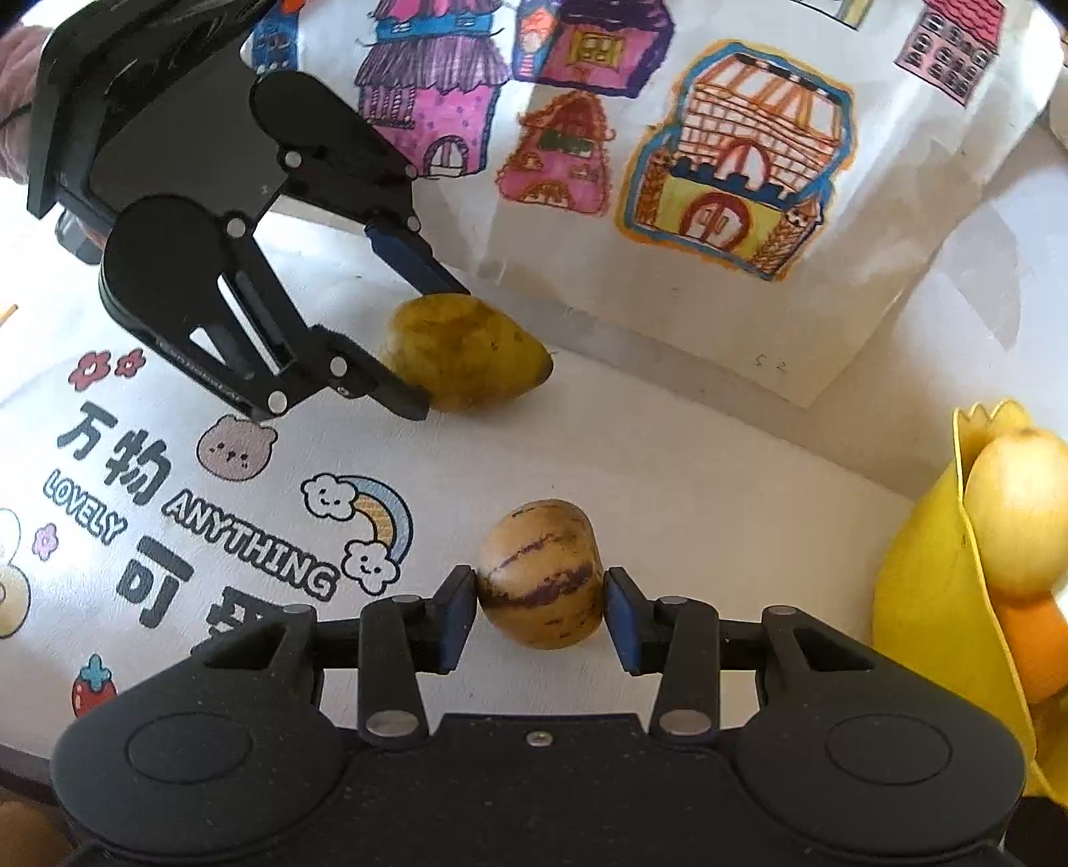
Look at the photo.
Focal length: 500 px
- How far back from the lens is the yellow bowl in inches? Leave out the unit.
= 5.6
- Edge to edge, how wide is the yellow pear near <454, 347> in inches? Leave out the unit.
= 2.5
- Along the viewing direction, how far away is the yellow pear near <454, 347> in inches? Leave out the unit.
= 7.6
